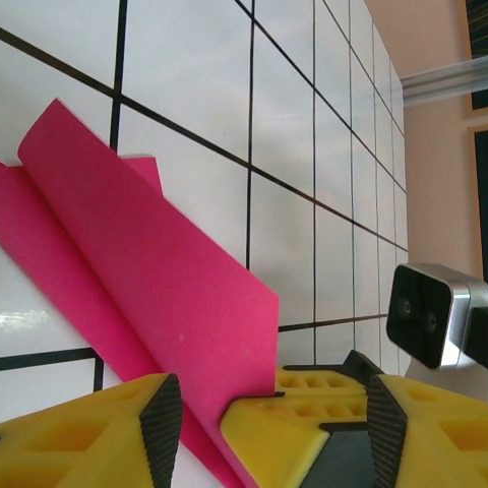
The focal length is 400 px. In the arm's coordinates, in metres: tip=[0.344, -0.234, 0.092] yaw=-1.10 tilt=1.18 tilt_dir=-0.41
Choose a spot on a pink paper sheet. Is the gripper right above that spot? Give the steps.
Pink paper sheet: pixel (0, 193)
Going straight down, the gripper lands at: (55, 368)
Gap right in the picture ≈ -0.025 m
Gap up in the picture ≈ 0.053 m
Picture right, in the arm's axes = (cos(yaw), sin(yaw)) = (cos(-1.10), sin(-1.10)) = (0.454, -0.891)
Picture up, in the arm's axes = (-sin(yaw), cos(yaw)) = (0.891, 0.454)
Move = gap right × picture right + gap up × picture up = -0.025 × (0.454, -0.891) + 0.053 × (0.891, 0.454) = (0.036, 0.046) m
Target = tip + move = (0.344, -0.234) + (0.036, 0.046) = (0.380, -0.188) m
Length of the move = √(0.036² + 0.046²) = 0.058 m
Lined up (within 0.02 m)? 0.058 ≥ 0.02, so no
